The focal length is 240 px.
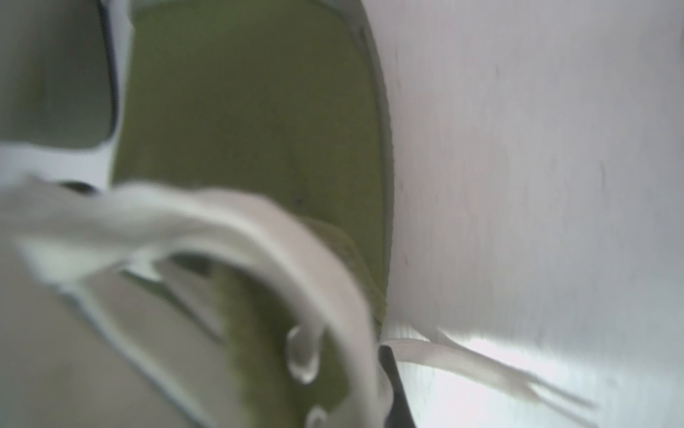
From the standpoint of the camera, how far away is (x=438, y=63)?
0.09 m

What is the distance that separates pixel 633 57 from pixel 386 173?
0.273ft

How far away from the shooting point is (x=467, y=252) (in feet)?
0.33

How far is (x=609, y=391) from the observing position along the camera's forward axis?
8.7cm

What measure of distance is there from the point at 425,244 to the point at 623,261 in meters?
0.06

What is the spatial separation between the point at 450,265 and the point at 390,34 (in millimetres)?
93

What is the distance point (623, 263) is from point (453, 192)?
58 mm

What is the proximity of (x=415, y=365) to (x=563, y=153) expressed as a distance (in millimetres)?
99

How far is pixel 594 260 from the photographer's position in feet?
0.27

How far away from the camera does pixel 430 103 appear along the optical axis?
0.10 m

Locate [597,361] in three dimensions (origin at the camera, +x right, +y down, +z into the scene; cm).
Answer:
(8.9, 4.8, 8.6)

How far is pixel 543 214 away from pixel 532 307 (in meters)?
0.03

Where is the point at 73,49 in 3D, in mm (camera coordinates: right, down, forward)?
(-169, -96, 145)

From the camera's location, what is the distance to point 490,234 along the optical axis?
9.5 centimetres

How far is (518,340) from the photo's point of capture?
95 millimetres

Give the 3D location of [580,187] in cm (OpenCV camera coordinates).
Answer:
(7.9, -1.1, 8.3)

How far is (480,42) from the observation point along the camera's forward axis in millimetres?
89

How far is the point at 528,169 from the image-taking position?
0.09 meters
